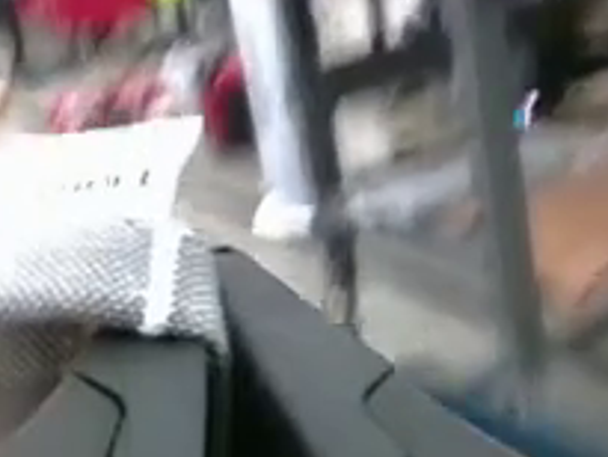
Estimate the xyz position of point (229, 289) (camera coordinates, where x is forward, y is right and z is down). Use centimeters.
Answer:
(9.7, -0.8, 0.6)

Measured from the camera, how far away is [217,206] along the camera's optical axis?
3849 mm

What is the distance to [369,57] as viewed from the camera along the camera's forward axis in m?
2.746

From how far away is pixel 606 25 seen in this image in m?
3.155

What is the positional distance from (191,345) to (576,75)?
324.6 centimetres

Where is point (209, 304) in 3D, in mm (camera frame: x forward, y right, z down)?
(90, -9, 7)

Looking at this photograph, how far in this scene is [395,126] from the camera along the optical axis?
2892 millimetres

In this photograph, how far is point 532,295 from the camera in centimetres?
205.4

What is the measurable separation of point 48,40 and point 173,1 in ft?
2.313

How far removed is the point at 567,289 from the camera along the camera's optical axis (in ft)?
6.992

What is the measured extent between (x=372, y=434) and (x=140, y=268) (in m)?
0.033

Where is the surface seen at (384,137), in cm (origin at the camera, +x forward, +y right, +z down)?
(289.5, 22.1, -26.8)

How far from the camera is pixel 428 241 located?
2.287 m

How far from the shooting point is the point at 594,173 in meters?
2.656

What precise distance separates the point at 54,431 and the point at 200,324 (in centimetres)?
2.3

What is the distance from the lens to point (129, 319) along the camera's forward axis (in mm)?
86
